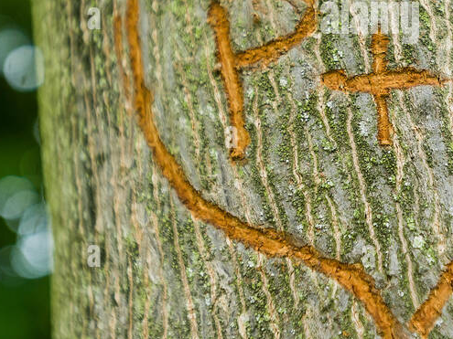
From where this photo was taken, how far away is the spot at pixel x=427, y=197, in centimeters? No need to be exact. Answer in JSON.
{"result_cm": 39}
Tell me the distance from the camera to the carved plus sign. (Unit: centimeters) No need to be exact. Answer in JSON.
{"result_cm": 39}
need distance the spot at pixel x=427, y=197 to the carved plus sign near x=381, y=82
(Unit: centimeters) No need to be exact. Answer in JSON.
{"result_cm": 4}
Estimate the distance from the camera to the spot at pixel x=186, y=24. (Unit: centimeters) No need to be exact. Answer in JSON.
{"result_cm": 41}
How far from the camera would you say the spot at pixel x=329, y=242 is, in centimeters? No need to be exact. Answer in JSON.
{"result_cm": 39}
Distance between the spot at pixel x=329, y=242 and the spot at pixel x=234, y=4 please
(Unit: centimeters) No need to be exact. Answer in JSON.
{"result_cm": 8}
